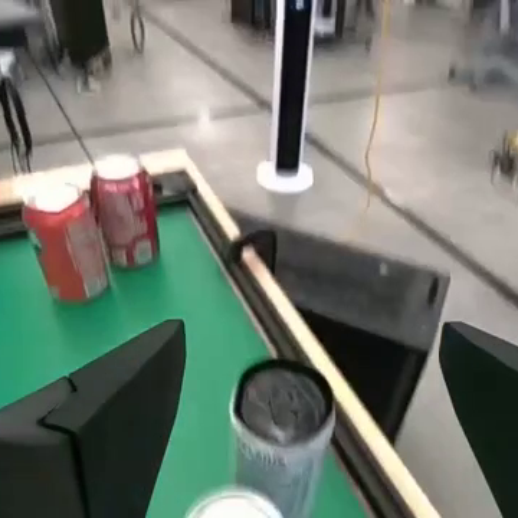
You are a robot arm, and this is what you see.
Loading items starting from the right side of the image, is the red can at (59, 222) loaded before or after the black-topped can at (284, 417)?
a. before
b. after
b
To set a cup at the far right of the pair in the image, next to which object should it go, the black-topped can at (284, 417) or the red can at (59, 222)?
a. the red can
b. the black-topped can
b
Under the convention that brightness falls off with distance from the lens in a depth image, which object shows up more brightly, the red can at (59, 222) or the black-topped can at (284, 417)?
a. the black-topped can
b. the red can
a
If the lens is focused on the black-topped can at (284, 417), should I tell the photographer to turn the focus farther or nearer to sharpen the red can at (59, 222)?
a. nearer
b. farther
b
